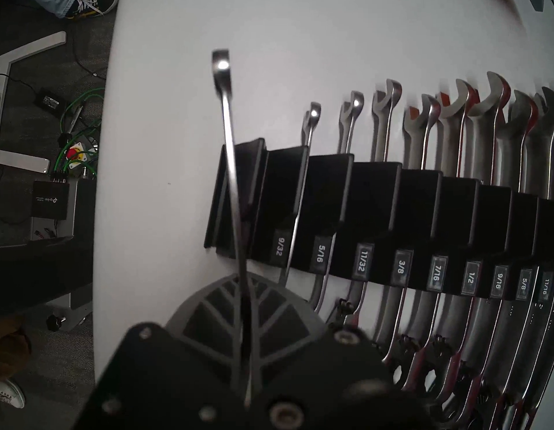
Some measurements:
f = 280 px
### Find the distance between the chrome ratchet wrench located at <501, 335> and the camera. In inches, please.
approx. 5.7 inches

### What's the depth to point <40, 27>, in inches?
approx. 38.6 inches

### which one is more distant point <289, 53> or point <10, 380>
point <10, 380>

